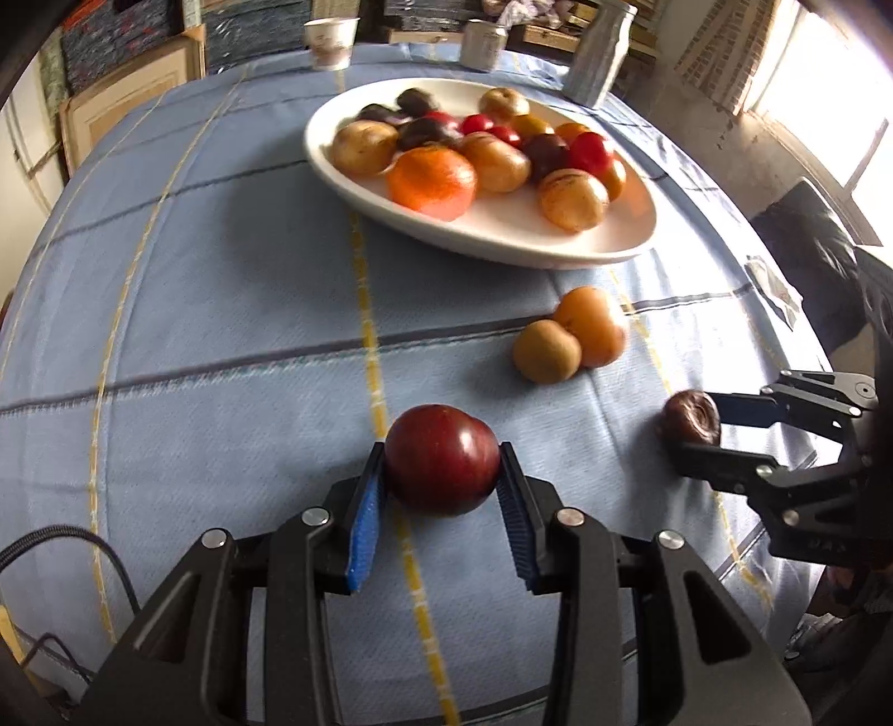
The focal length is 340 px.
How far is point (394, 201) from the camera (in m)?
0.160
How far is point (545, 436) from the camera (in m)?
0.143
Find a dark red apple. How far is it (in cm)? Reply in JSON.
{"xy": [441, 454], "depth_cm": 9.7}
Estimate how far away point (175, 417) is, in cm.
12.0
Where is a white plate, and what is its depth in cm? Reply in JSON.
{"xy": [503, 228], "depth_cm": 18.6}
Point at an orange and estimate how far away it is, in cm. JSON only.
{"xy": [432, 180], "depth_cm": 14.7}
